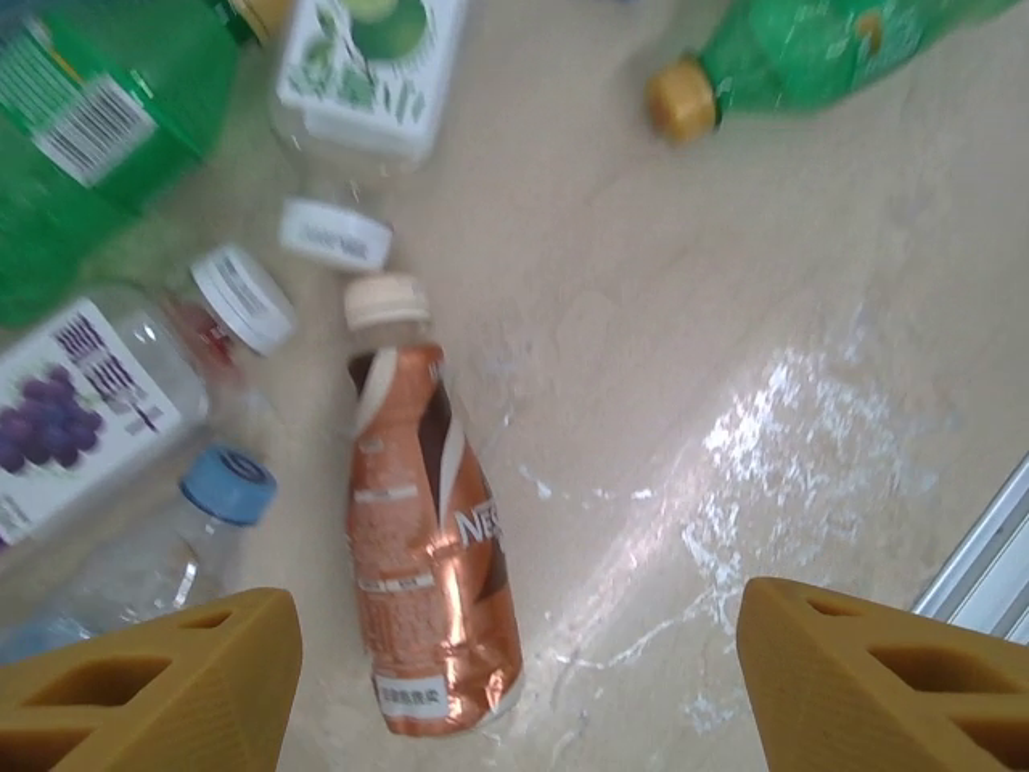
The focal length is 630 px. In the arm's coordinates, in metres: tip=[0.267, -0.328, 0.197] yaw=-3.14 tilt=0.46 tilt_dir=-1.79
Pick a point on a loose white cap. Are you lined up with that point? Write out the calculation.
Loose white cap: pixel (335, 238)
Spot straight below the gripper: (472, 474)
Offset right in the picture ~ -0.049 m
Offset up in the picture ~ 0.083 m
Picture right, in the arm's axes = (cos(yaw), sin(yaw)) = (cos(-3.14), sin(-3.14)) = (-1.000, -0.002)
Picture up, in the arm's axes = (-sin(yaw), cos(yaw)) = (0.002, -1.000)
Move = offset right * picture right + offset up * picture up = -0.049 * (-1.000, -0.002) + 0.083 * (0.002, -1.000) = (0.049, -0.083) m
Goal = tip + move = (0.267, -0.328) + (0.049, -0.083) = (0.316, -0.411) m
Distance to move = sqrt(0.049**2 + (-0.083)**2) = 0.096 m
Lined up (within 0.02 m)? 0.096 >= 0.02, so no
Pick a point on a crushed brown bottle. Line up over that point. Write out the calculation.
Crushed brown bottle: pixel (425, 547)
Spot straight below the gripper: (472, 474)
Offset right in the picture ~ -0.016 m
Offset up in the picture ~ -0.024 m
Picture right, in the arm's axes = (cos(yaw), sin(yaw)) = (cos(-3.14), sin(-3.14)) = (-1.000, -0.002)
Picture up, in the arm's axes = (-sin(yaw), cos(yaw)) = (0.002, -1.000)
Move = offset right * picture right + offset up * picture up = -0.016 * (-1.000, -0.002) + (-0.024) * (0.002, -1.000) = (0.016, 0.024) m
Goal = tip + move = (0.267, -0.328) + (0.016, 0.024) = (0.283, -0.304) m
Distance to move = sqrt(0.016**2 + 0.024**2) = 0.029 m
Lined up to begin with (within 0.02 m)? 0.029 >= 0.02, so no
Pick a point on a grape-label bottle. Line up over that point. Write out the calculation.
Grape-label bottle: pixel (82, 410)
Spot straight below the gripper: (472, 474)
Offset right in the picture ~ -0.134 m
Offset up in the picture ~ 0.022 m
Picture right, in the arm's axes = (cos(yaw), sin(yaw)) = (cos(-3.14), sin(-3.14)) = (-1.000, -0.002)
Picture up, in the arm's axes = (-sin(yaw), cos(yaw)) = (0.002, -1.000)
Move = offset right * picture right + offset up * picture up = -0.134 * (-1.000, -0.002) + 0.022 * (0.002, -1.000) = (0.134, -0.022) m
Goal = tip + move = (0.267, -0.328) + (0.134, -0.022) = (0.401, -0.350) m
Distance to move = sqrt(0.134**2 + (-0.022)**2) = 0.136 m
Lined up to begin with (within 0.02 m)? 0.136 >= 0.02, so no
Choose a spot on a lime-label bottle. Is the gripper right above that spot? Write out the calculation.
Lime-label bottle: pixel (370, 65)
Spot straight below the gripper: (472, 474)
Offset right in the picture ~ -0.037 m
Offset up in the picture ~ 0.143 m
Picture right, in the arm's axes = (cos(yaw), sin(yaw)) = (cos(-3.14), sin(-3.14)) = (-1.000, -0.002)
Picture up, in the arm's axes = (-sin(yaw), cos(yaw)) = (0.002, -1.000)
Move = offset right * picture right + offset up * picture up = -0.037 * (-1.000, -0.002) + 0.143 * (0.002, -1.000) = (0.037, -0.143) m
Goal = tip + move = (0.267, -0.328) + (0.037, -0.143) = (0.304, -0.471) m
Distance to move = sqrt(0.037**2 + (-0.143)**2) = 0.148 m
Lined up (within 0.02 m)? 0.148 >= 0.02, so no
